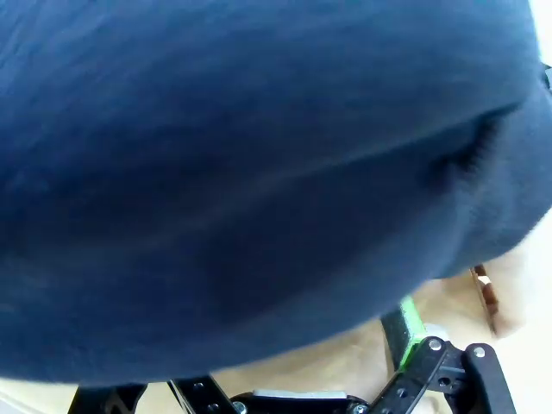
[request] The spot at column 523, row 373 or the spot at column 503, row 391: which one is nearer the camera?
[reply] Going with the spot at column 503, row 391.
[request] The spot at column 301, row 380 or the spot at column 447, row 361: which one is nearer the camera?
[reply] Going with the spot at column 447, row 361.
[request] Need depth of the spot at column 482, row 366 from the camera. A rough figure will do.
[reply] The camera is 88 millimeters from the spot at column 482, row 366.
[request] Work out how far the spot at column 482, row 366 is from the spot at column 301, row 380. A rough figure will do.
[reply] ~163 millimeters
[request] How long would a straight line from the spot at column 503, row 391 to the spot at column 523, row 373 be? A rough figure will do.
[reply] approx 200 millimeters
